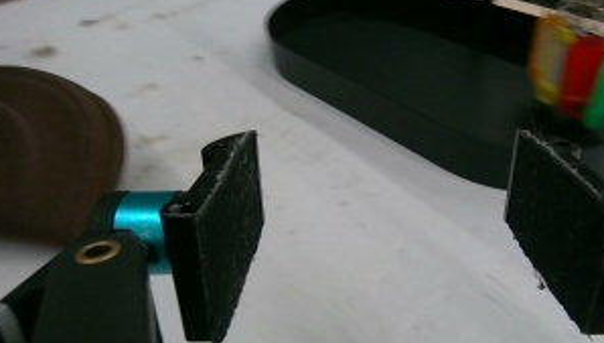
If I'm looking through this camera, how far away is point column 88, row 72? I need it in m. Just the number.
0.398
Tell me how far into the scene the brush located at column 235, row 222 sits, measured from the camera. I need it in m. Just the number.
not in view
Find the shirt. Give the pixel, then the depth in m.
not visible
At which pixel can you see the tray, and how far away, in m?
column 378, row 76, 0.335 meters
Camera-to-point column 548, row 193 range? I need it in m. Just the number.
0.082
